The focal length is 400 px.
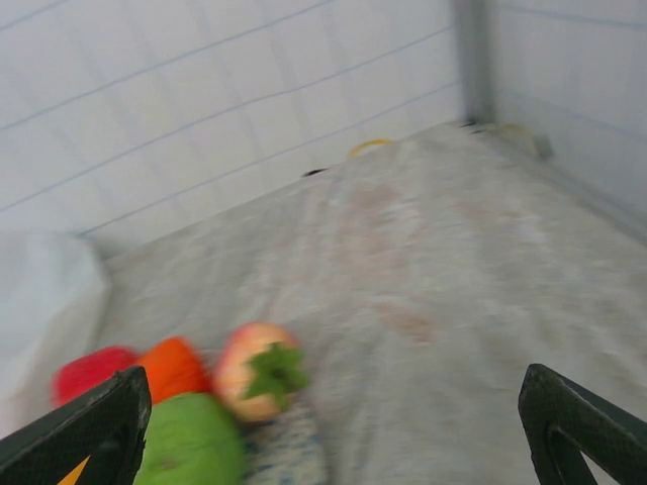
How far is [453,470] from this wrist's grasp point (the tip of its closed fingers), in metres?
0.159

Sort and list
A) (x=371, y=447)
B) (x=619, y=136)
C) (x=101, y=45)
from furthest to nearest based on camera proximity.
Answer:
(x=101, y=45)
(x=619, y=136)
(x=371, y=447)

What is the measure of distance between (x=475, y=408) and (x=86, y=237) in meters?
0.542

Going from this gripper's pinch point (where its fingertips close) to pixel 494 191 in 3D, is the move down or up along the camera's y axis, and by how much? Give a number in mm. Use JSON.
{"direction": "up", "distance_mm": 85}

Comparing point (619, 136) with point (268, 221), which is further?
point (268, 221)

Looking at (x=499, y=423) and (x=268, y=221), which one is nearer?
(x=499, y=423)

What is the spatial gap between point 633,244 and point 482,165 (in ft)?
0.569

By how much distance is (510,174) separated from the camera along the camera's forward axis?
397 millimetres

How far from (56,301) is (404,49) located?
20.67 inches

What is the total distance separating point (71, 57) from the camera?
0.436 metres

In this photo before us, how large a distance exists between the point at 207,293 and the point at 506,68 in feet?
1.421

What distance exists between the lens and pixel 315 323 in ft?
1.068

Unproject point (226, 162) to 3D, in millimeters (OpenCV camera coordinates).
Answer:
(-136, -110, 535)

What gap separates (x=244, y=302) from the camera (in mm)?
377

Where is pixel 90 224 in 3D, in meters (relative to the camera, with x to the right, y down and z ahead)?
(-0.327, -0.025, 0.542)

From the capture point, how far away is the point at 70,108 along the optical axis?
46.2 cm

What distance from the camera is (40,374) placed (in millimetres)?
322

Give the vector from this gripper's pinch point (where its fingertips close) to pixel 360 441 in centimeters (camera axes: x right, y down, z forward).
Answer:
(1.8, 8.6, 14.4)

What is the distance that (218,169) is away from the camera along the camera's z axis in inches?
21.19

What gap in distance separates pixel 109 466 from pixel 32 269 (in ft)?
1.629

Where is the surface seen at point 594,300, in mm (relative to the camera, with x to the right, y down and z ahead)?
(177, 38, 260)

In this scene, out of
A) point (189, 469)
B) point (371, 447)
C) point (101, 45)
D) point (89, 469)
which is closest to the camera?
point (89, 469)

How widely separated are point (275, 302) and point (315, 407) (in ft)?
0.388

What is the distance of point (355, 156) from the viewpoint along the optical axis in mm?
569

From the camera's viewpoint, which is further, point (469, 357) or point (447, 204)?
point (447, 204)

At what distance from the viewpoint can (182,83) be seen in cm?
47.3

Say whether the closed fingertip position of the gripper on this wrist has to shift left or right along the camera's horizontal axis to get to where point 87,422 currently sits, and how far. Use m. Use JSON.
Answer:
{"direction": "left", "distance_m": 0.046}
